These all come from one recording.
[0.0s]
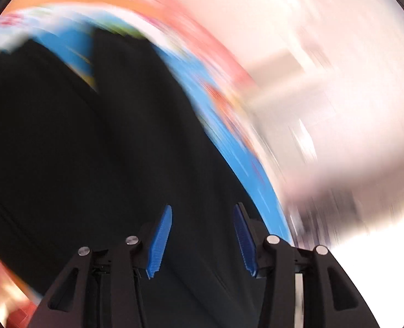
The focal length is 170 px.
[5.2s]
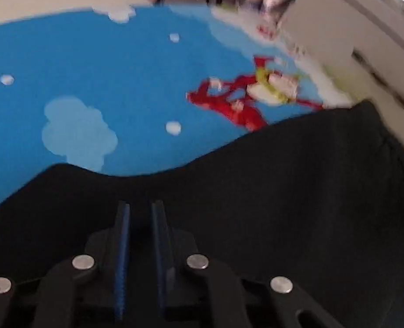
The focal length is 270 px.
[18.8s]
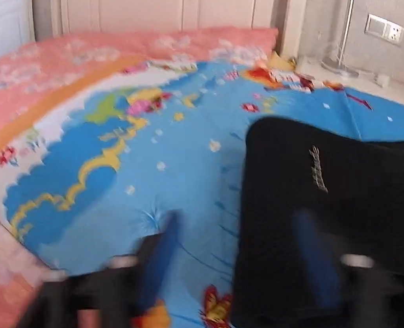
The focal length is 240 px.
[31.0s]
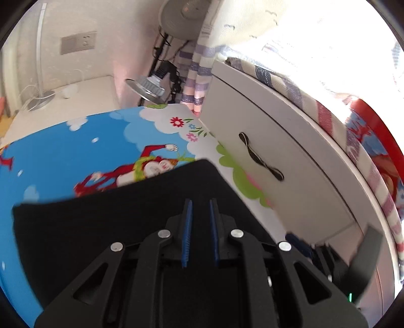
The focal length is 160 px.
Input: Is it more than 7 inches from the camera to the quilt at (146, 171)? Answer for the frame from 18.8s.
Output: Yes.
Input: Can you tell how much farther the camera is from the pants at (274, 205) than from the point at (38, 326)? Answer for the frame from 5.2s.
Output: The front-to-back separation from the point at (38, 326) back to the pants at (274, 205) is 5.5 inches.
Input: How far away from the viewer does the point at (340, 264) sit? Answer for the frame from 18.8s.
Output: The distance between the camera and the point at (340, 264) comes out to 2.7 inches.
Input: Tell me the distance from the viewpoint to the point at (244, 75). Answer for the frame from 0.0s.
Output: The camera sees the point at (244, 75) at a depth of 26.9 inches.
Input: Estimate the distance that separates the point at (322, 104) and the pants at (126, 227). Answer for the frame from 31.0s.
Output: The distance of the point at (322, 104) from the pants at (126, 227) is about 13.8 inches.
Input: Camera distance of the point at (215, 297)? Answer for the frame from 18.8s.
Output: The image puts the point at (215, 297) at a depth of 6.9 inches.
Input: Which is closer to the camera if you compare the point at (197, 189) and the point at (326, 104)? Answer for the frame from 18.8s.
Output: In the depth comparison of the point at (197, 189) and the point at (326, 104), the closer one is the point at (197, 189).
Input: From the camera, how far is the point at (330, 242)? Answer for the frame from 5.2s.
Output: The range from the camera to the point at (330, 242) is 7.2 inches.
